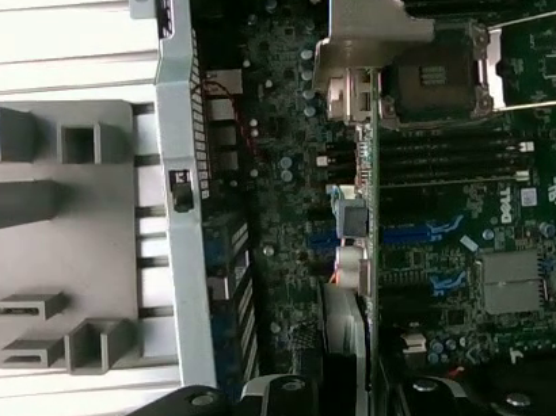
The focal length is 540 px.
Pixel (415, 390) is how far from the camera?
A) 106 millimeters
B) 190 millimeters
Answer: A)
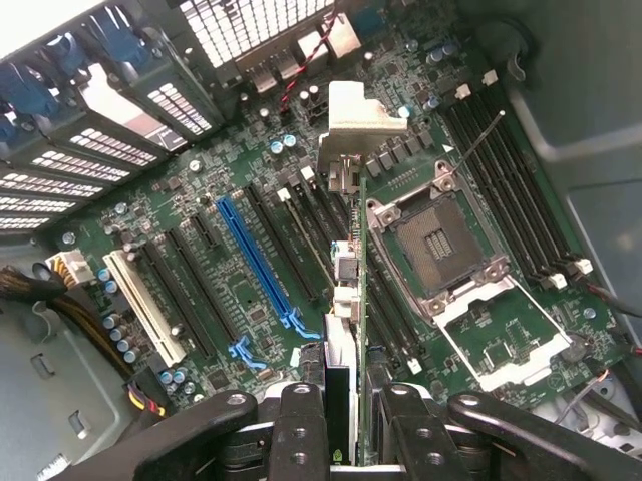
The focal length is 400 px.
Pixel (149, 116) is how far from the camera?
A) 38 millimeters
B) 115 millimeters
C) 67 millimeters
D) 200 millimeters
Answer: D)
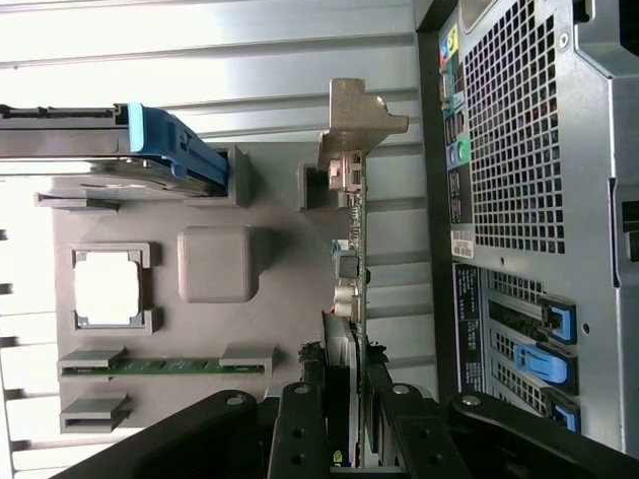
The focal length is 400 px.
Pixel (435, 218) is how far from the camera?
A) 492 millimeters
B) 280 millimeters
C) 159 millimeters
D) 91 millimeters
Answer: B)
